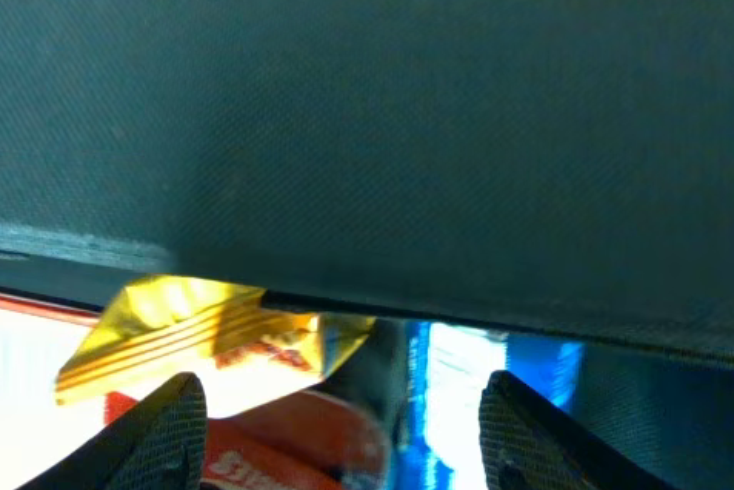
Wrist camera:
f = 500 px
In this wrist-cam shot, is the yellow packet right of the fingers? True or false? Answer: false
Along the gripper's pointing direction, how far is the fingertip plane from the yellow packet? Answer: 19 millimeters
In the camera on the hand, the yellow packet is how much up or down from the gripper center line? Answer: 6 millimeters up
